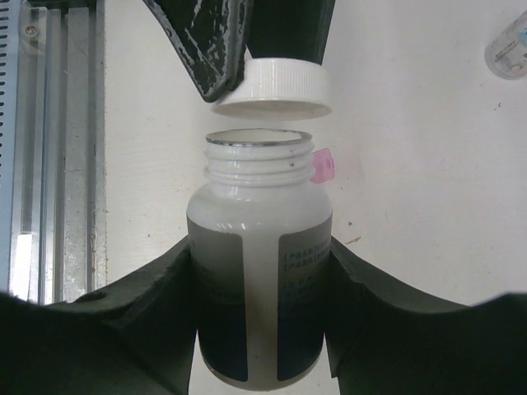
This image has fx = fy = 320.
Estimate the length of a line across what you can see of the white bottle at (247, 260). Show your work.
True size ≈ 4.3 cm
Edge pixels: (193, 260), (326, 260)
Size in the image = 326 - 193 = 133 px
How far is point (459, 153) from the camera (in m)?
0.322
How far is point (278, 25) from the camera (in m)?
0.115
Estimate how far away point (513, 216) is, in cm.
31.1
